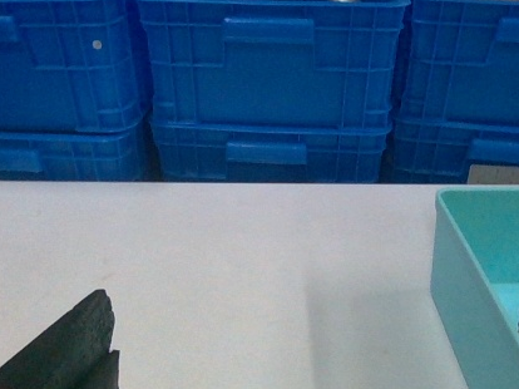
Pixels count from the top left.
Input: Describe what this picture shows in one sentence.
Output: A mostly empty white tabletop has part of a teal bin at its right edge and a black gripper finger at the lower left, with stacked blue plastic crates behind it.
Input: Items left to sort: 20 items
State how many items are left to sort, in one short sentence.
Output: There are 20 items left to sort.
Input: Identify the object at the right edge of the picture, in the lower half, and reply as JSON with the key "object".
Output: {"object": "teal plastic bin"}
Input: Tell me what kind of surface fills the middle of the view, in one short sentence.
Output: It is a plain white tabletop.
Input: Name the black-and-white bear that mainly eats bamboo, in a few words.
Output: The giant panda
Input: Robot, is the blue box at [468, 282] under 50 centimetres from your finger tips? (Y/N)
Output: Y.
